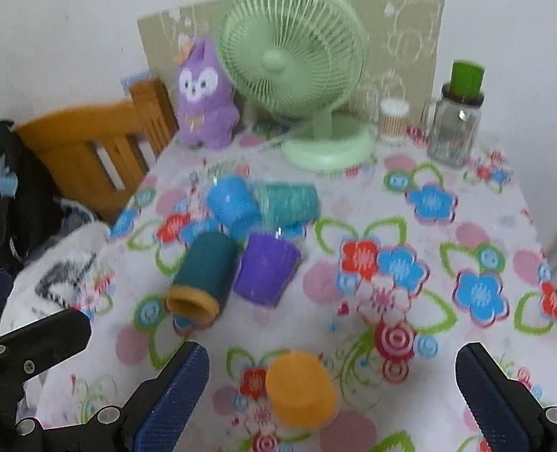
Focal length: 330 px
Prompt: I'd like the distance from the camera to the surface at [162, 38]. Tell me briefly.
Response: Maybe 59.1cm.

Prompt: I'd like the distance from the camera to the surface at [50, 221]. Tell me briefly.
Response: Maybe 90.0cm.

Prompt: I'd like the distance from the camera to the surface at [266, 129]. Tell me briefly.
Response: Maybe 67.9cm.

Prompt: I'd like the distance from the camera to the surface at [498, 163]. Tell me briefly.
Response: Maybe 52.0cm.

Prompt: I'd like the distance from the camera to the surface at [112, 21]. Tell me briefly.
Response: Maybe 56.1cm.

